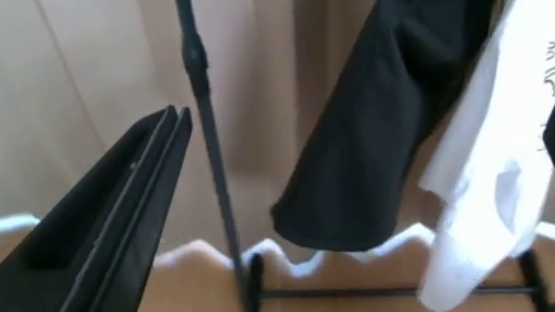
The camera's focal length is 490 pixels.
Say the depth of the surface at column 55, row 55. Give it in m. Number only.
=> 0.897
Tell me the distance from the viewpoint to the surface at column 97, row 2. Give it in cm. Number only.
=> 81.2
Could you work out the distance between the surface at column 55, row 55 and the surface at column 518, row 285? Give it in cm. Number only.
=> 124.0
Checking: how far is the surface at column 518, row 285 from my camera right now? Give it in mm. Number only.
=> 1285
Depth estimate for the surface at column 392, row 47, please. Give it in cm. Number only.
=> 44.0
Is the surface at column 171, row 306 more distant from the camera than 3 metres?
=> no
